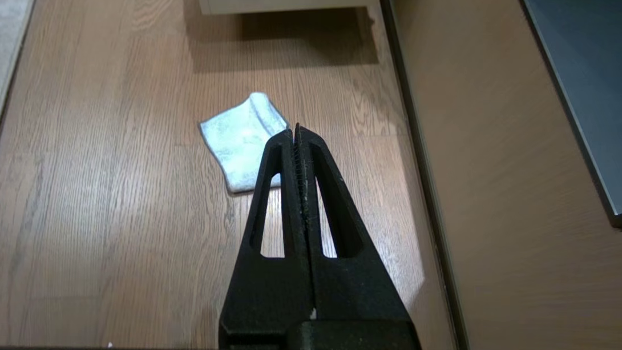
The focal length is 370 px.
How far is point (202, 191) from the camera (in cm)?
73.8
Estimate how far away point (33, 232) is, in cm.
71.5
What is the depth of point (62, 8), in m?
0.944
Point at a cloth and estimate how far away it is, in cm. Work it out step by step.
Position in the image: (237, 132)
Opposite edges: (218, 161), (286, 122)
Size in the image = √((286 − 218)² + (161 − 122)²) = 78 px
Real size ≈ 16.2 cm
Distance = focal length × real size / size in the image = 370 × 16.2 / 78 = 76.8 cm
